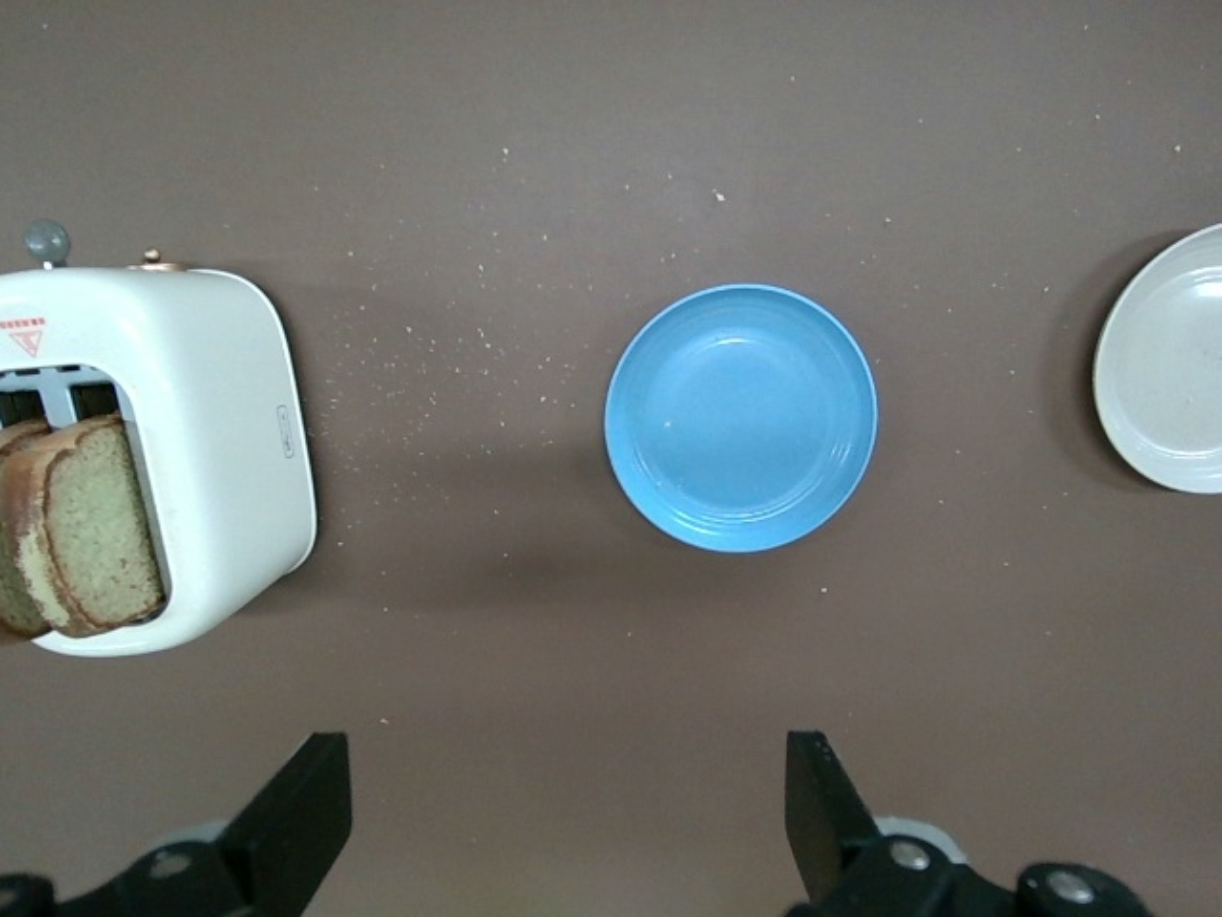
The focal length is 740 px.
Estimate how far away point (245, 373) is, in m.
0.475
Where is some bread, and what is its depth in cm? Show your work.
Location: (73, 516)
Edges: (52, 434), (102, 630)
Size in the image = √((102 − 52)² + (630 − 434)²) = 202 px
Physical size ≈ 10.3 cm
Distance = focal length × physical size / size in the image = 740 × 10.3 / 202 = 37.7 cm
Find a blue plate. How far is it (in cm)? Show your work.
Location: (739, 421)
Edges: (606, 418), (877, 418)
Size in the image = 877 − 606 = 271 px
Physical size ≈ 19.7 cm
Distance = focal length × physical size / size in the image = 740 × 19.7 / 271 = 53.8 cm
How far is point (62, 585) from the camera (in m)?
0.355
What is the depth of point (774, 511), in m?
0.565
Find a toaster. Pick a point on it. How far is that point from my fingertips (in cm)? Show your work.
Where the fingertips would meet: at (571, 746), depth ≈ 16.4 cm
Toaster: at (176, 348), depth ≈ 41.0 cm
Ahead = object depth − fingertip depth = 41.0 − 16.4 = 24.6 cm
Right of the fingertips ≈ -23.6 cm
Down from the fingertips ≈ -12.8 cm
Total distance = √(ahead² + right² + down²) = √(24.6² + (-23.6)² + (-12.8)²) = 36.4 cm
